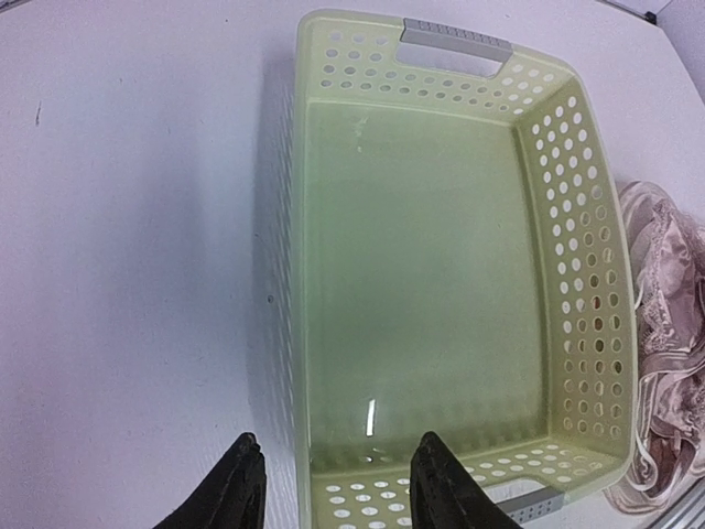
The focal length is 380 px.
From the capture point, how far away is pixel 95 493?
0.608 feet

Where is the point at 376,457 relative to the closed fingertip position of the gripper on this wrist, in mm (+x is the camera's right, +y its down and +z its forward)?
(23, 78, 131)

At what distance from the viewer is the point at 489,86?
0.248 m

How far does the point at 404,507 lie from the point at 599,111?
426mm

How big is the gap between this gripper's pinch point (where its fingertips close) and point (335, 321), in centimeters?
14.7

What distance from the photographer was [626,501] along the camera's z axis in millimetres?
202

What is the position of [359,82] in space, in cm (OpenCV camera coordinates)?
(1.2, -12.7, 25.1)

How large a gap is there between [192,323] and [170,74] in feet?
0.648

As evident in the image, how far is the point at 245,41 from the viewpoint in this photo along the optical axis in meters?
0.275

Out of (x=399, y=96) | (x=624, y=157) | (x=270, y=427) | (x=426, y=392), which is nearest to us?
(x=270, y=427)

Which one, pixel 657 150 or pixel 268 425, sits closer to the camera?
pixel 268 425

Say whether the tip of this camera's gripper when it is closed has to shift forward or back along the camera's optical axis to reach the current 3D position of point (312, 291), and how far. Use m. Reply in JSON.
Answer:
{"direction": "forward", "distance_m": 0.148}

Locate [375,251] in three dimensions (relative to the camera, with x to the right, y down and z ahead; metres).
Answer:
(0.021, -0.005, 0.254)

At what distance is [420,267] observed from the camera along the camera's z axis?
257 mm

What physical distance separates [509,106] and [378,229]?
153mm

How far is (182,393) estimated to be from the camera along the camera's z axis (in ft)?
0.700

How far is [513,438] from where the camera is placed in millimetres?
242

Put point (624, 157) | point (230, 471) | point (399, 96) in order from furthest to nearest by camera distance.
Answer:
1. point (624, 157)
2. point (399, 96)
3. point (230, 471)

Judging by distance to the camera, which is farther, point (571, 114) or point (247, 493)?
point (571, 114)

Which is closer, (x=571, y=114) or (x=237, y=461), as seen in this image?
(x=237, y=461)

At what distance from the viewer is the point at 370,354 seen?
238 millimetres

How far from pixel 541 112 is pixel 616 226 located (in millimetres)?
115

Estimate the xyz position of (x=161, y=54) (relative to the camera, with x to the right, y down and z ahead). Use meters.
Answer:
(-0.153, -0.172, 0.260)

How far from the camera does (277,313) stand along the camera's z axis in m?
0.235

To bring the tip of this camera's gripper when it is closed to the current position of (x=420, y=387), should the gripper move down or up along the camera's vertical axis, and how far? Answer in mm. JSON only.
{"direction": "down", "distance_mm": 33}

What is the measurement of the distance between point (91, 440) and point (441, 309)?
259 millimetres

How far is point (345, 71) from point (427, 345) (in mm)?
195
